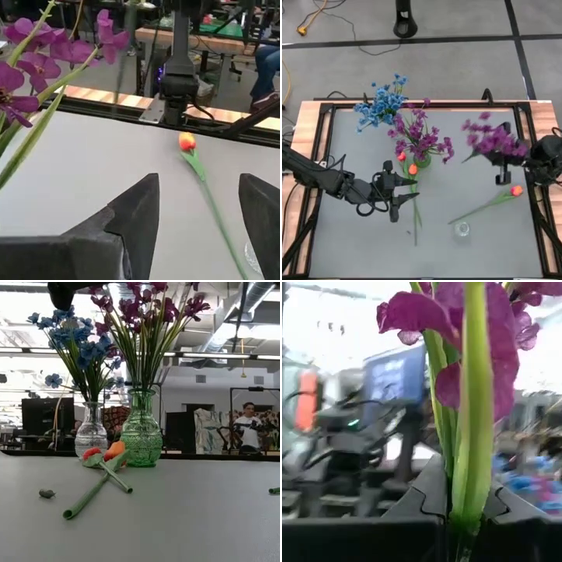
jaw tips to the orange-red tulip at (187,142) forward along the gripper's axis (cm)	42.1
